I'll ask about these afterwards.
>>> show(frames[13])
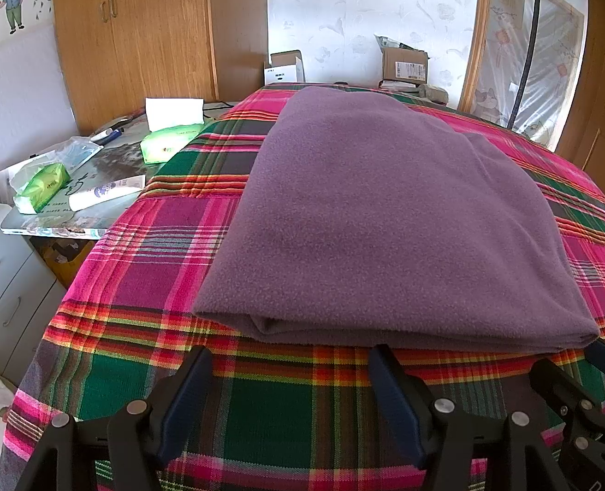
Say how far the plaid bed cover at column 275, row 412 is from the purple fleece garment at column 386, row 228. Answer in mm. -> roughly 89 mm
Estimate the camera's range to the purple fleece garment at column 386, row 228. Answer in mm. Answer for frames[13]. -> It's about 113 mm away.
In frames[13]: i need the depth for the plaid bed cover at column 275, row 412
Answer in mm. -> Depth: 102 mm.
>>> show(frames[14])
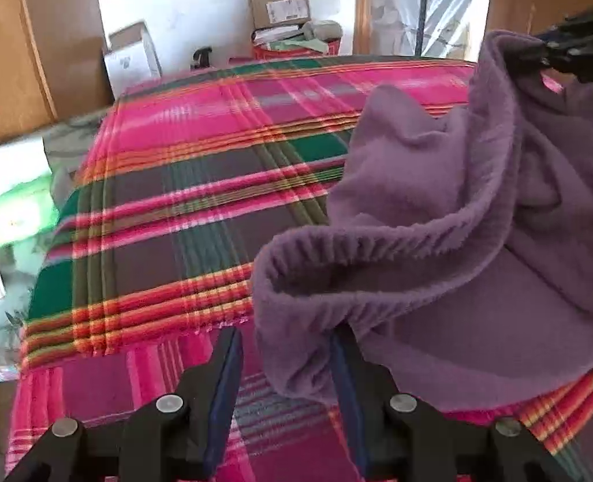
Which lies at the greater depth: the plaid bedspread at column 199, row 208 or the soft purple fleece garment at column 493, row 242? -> That's the plaid bedspread.
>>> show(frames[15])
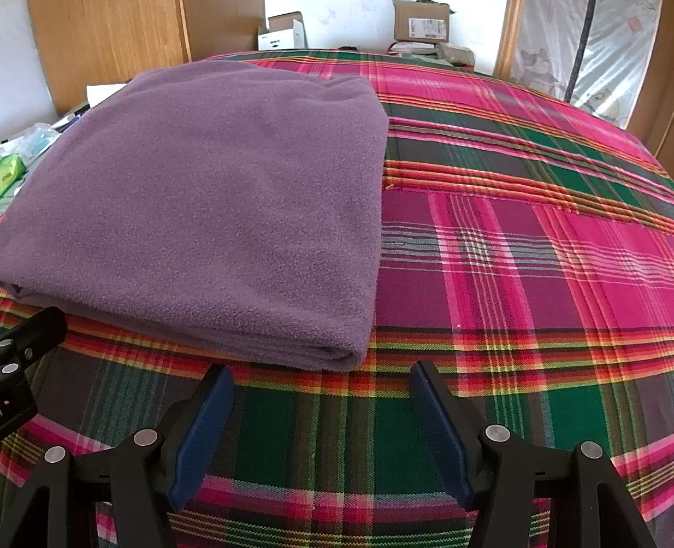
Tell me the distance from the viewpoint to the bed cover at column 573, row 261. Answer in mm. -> Roughly 163 mm from the viewpoint.
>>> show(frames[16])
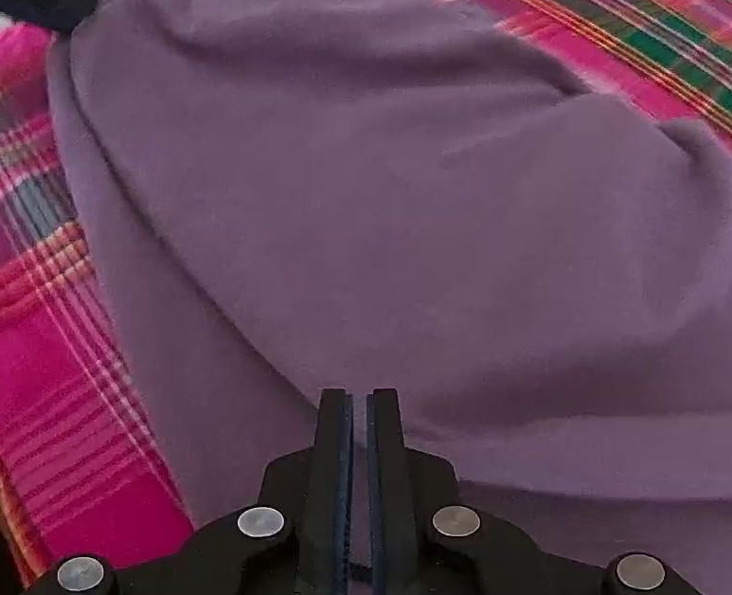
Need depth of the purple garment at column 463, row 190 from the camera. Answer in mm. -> Roughly 204 mm.
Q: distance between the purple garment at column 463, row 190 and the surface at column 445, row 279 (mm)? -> That's roughly 41 mm.
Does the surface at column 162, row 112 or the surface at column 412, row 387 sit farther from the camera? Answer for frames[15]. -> The surface at column 162, row 112 is deeper.
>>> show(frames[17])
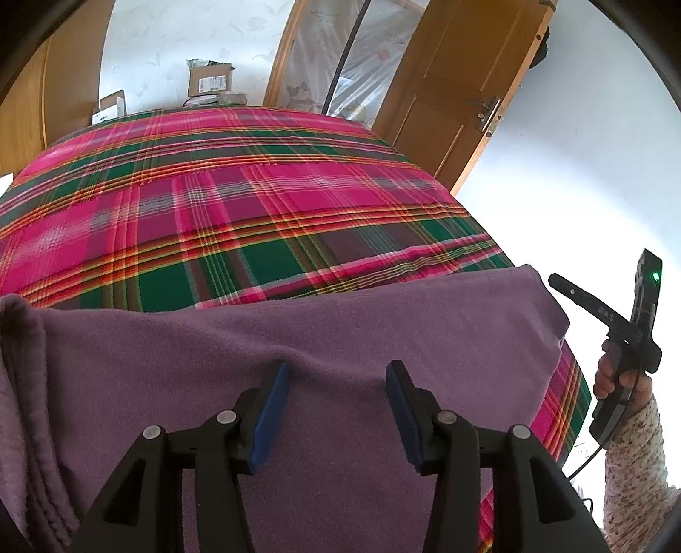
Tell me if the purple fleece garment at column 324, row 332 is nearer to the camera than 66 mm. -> nope
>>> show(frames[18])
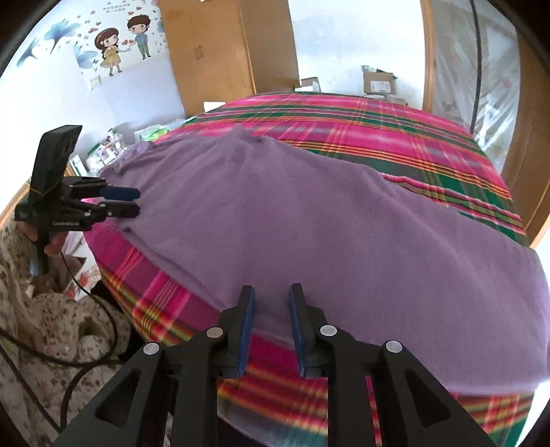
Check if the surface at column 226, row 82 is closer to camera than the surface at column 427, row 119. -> nope
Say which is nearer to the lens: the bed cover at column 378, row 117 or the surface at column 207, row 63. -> Looks like the bed cover at column 378, row 117.
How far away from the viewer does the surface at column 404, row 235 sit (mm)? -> Somewhere near 132 mm.
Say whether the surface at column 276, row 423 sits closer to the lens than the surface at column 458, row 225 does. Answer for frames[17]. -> yep
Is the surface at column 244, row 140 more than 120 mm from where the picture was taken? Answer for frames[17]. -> yep
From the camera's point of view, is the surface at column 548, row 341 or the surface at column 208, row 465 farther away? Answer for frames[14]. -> The surface at column 548, row 341 is the farther one.
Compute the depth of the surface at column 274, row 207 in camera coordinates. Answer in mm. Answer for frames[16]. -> Roughly 197 mm from the viewpoint.
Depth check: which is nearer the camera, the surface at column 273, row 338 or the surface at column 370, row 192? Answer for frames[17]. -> The surface at column 273, row 338 is nearer.
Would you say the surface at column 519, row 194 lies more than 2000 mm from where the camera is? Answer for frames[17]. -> nope
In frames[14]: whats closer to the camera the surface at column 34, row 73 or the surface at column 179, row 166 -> The nearer one is the surface at column 179, row 166.
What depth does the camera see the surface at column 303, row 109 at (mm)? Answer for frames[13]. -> 179 mm.
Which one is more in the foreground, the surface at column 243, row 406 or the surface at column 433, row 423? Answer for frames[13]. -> Closer: the surface at column 433, row 423
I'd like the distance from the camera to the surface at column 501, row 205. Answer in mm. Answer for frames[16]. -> 198 mm or so.
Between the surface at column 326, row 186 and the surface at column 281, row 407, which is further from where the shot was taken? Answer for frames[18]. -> The surface at column 326, row 186 sits farther back.
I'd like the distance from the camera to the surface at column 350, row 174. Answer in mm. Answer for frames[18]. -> The camera is 175 mm from the surface at column 350, row 174.
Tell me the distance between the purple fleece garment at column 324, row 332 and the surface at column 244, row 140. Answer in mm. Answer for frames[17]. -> I get 300 mm.
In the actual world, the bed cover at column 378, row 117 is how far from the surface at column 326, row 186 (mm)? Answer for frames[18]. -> They're about 339 mm apart.
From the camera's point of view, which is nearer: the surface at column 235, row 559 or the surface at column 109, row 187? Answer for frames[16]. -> The surface at column 235, row 559 is nearer the lens.
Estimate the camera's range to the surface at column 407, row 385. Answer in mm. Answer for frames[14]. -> 135 mm or so.
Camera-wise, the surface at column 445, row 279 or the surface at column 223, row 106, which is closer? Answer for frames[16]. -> It's the surface at column 445, row 279.
